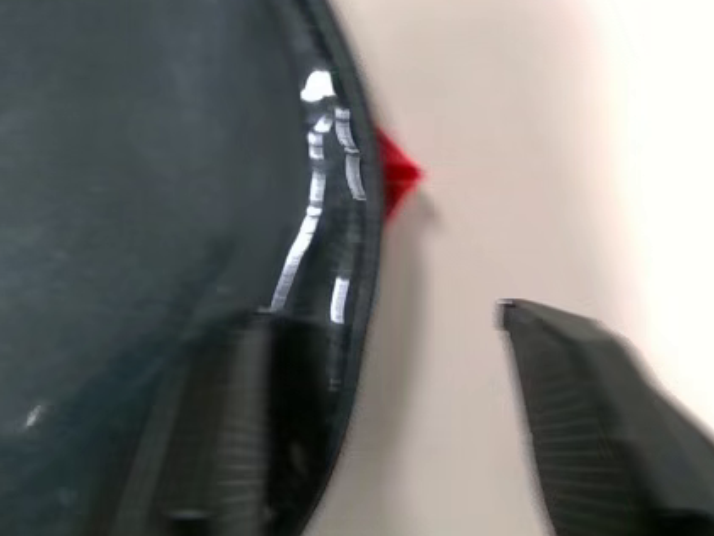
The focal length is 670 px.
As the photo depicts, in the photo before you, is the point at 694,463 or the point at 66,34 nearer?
the point at 694,463

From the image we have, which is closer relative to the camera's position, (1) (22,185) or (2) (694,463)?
(2) (694,463)

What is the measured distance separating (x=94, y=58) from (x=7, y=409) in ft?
0.182

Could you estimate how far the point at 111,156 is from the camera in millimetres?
101

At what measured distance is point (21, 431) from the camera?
0.321ft

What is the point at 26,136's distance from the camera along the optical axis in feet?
0.327

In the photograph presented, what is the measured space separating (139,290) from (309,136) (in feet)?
0.114

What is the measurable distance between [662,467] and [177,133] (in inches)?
3.08

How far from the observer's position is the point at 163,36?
102 mm

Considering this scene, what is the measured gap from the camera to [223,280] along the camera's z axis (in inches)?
3.94

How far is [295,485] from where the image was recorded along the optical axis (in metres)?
0.097

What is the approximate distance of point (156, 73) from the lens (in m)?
0.101

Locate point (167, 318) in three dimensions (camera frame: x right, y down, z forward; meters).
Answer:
(-0.029, 0.008, 0.100)

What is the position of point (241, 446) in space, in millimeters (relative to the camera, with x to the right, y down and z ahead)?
(-13, 19, 72)

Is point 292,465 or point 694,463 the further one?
point 292,465

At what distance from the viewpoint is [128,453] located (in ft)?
0.217

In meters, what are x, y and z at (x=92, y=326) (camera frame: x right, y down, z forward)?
(-0.040, 0.009, 0.099)

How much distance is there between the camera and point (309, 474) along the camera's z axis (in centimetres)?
9.7
